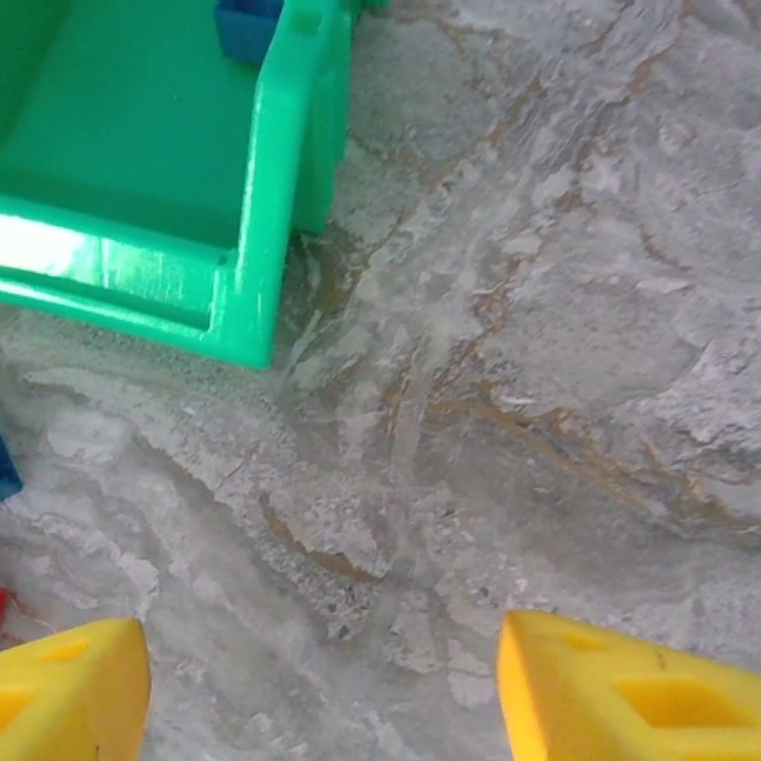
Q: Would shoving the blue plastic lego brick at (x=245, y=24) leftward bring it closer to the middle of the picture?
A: no
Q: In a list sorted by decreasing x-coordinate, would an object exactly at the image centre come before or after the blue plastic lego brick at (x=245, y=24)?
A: before
